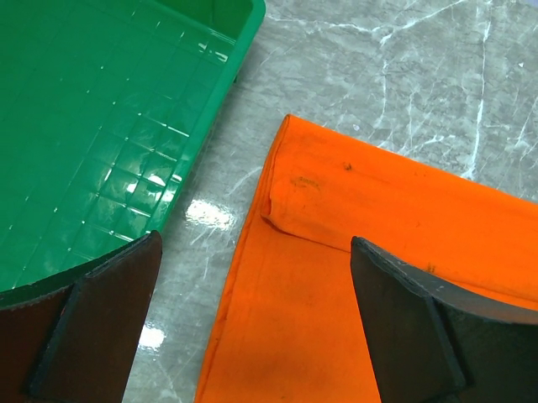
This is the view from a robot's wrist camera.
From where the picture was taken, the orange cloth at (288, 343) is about 0.304 m away.
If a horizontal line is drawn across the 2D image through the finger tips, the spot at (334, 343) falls below it.
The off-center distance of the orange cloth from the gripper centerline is 0.025 m to the right.
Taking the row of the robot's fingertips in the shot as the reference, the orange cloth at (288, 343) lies below it.
